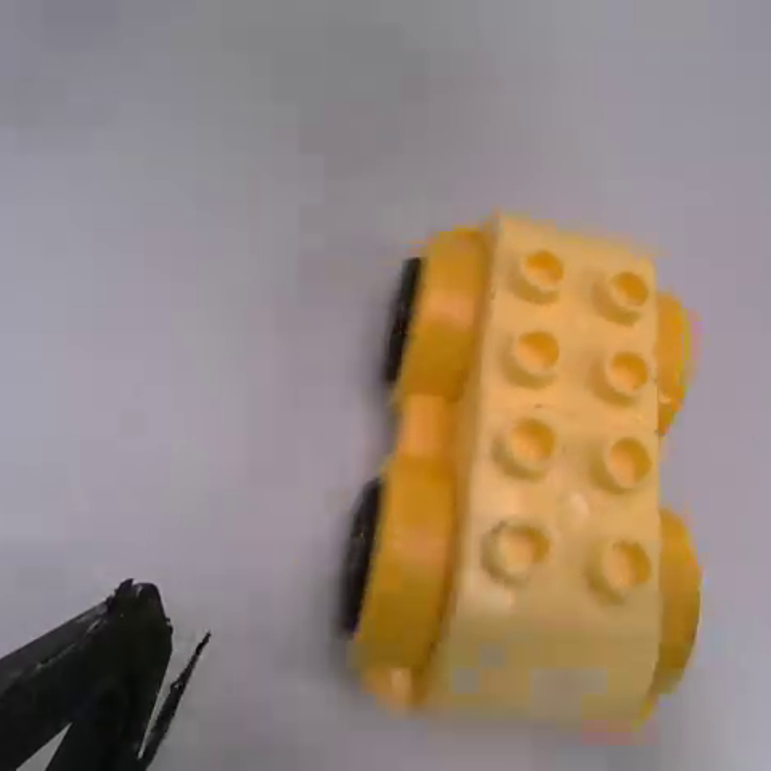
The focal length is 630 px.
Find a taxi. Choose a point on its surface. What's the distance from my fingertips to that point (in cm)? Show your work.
Where the fingertips would meet: at (469, 619), depth ≈ 9.5 cm
Taxi: at (558, 466), depth ≈ 9.8 cm
Ahead = object depth − fingertip depth = 9.8 − 9.5 = 0.3 cm
Right of the fingertips ≈ 1.4 cm
Down from the fingertips ≈ -2.3 cm
Total distance = √(ahead² + right² + down²) = √(0.3² + 1.4² + (-2.3)²) = 2.7 cm
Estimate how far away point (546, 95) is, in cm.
18.6
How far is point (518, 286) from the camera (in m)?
0.109
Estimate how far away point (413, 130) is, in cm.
16.8
